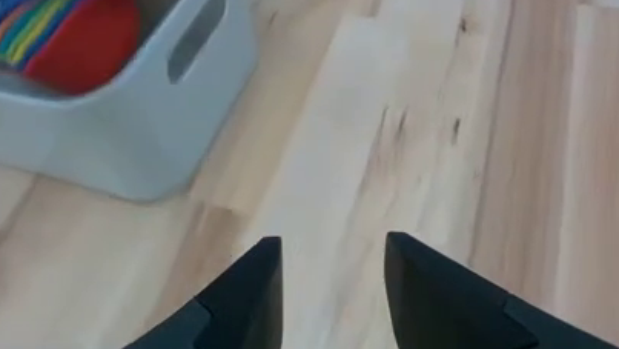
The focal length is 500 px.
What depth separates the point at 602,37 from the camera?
27.3 cm

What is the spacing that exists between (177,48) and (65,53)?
71 millimetres

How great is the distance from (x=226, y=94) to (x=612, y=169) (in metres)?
0.188

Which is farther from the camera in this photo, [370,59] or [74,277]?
[370,59]

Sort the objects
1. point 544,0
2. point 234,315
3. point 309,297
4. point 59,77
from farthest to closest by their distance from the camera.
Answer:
point 544,0, point 59,77, point 309,297, point 234,315

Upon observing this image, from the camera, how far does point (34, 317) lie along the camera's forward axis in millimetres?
221

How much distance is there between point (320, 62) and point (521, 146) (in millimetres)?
120

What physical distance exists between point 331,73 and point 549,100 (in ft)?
0.375

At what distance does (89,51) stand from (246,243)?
137 mm

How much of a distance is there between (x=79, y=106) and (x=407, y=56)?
7.14 inches

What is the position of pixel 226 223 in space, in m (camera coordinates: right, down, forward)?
(-0.040, 0.023, 0.237)

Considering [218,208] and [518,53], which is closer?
[218,208]

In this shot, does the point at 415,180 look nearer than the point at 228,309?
No

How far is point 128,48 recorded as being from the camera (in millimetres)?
281

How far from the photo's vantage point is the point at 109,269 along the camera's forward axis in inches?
9.07

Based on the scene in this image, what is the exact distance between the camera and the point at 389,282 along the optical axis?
0.102 metres

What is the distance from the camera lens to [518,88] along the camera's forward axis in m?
0.261

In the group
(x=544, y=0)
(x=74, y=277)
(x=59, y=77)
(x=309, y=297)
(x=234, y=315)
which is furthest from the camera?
(x=544, y=0)

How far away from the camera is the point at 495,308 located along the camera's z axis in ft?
0.235

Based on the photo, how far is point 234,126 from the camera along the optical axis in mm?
272

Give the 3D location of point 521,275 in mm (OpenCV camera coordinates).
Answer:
(85, 41, 204)

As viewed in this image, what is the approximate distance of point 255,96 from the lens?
11.14 inches

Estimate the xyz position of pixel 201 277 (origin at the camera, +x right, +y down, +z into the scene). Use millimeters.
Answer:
(-49, 46, 222)
